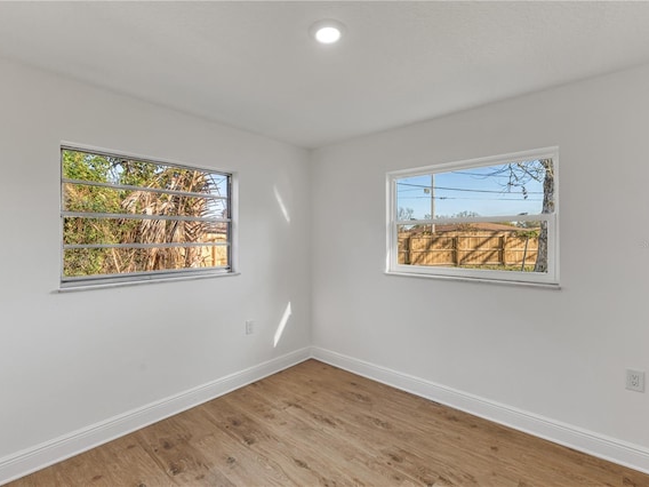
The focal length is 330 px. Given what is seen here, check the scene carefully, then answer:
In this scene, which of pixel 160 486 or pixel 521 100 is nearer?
pixel 160 486

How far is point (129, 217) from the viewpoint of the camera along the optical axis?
7.75 feet

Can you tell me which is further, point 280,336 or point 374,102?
point 280,336

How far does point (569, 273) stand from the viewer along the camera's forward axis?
2224 millimetres

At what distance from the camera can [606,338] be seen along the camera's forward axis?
211 cm

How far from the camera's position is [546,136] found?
229 cm

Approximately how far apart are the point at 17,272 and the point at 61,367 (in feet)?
2.09

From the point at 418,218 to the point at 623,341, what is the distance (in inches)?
63.0

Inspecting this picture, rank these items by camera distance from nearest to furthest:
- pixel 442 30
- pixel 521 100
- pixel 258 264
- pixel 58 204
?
pixel 442 30, pixel 58 204, pixel 521 100, pixel 258 264

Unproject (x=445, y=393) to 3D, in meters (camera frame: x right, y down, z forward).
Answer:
(0.98, 1.23, 2.74)

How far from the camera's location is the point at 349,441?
2210 mm

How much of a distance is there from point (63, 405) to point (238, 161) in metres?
2.19

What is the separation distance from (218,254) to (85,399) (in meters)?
1.41

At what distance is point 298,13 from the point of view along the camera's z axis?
1.47m

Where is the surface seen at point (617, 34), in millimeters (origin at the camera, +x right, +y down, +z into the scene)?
(1445, -1031, 1681)

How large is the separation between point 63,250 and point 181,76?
1.34m

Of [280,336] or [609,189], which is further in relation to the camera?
[280,336]

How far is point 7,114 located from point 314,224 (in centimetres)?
261

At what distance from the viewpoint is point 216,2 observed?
1.40 meters

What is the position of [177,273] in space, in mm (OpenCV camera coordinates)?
(-1211, 249, 2677)

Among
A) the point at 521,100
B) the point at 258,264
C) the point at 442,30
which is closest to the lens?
the point at 442,30

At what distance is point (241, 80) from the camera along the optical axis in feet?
6.89

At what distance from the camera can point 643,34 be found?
1.69m
